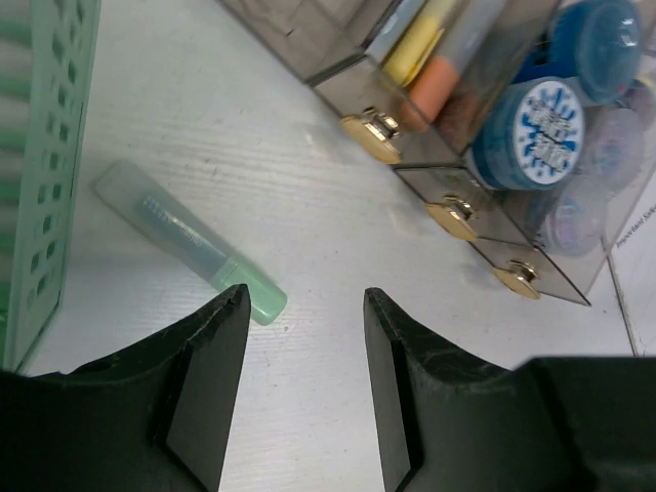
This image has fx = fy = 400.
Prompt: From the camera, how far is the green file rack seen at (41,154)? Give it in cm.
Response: Roughly 13.4 centimetres.

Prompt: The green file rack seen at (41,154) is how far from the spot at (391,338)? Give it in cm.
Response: Just about 12.9 centimetres.

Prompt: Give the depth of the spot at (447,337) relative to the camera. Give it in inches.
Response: Roughly 12.6 inches from the viewpoint.

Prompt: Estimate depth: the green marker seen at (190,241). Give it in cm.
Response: I'd estimate 21.2 centimetres.

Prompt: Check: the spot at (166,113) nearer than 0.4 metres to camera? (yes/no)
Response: yes

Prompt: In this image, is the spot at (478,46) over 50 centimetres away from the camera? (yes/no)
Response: no

